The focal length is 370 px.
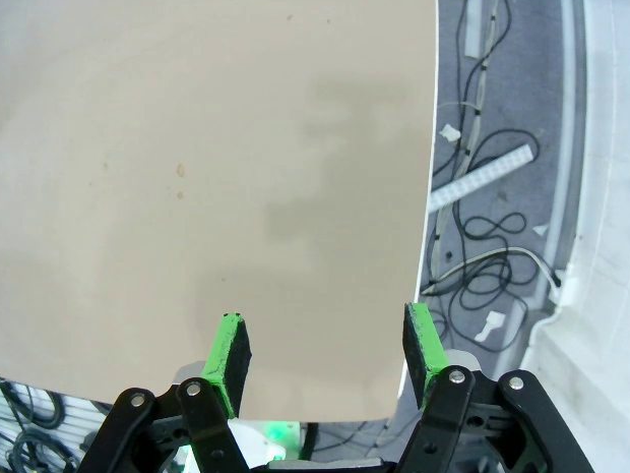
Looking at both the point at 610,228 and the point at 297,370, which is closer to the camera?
the point at 297,370

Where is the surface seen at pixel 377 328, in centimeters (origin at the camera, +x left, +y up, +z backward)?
(-6.3, -9.3, -36.2)

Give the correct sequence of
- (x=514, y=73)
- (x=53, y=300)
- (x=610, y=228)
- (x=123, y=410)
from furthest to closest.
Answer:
(x=514, y=73) → (x=610, y=228) → (x=53, y=300) → (x=123, y=410)

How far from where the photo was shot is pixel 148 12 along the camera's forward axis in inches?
10.48

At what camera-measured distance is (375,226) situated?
33.1cm

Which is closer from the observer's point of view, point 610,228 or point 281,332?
point 281,332

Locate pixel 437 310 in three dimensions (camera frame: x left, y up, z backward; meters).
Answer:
(-0.480, -0.291, -1.374)

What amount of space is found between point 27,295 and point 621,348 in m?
1.430

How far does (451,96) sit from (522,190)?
18.04 inches

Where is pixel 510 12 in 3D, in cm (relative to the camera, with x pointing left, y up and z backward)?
(-72.4, 83.6, -105.6)

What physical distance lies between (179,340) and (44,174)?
226mm

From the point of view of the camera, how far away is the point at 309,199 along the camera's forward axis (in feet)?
1.056

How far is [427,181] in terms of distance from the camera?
0.319m

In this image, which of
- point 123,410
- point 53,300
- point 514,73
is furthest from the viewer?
point 514,73

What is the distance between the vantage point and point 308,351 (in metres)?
0.367

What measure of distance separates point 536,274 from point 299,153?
1.419 m

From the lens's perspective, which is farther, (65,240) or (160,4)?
(65,240)

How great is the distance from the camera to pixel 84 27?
0.264m

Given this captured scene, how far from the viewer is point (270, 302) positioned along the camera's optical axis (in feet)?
1.145

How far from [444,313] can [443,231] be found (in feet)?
1.120

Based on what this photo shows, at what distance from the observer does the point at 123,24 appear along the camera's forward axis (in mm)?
267

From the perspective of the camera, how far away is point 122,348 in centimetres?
36.1

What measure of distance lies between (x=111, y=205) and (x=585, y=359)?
4.634 feet
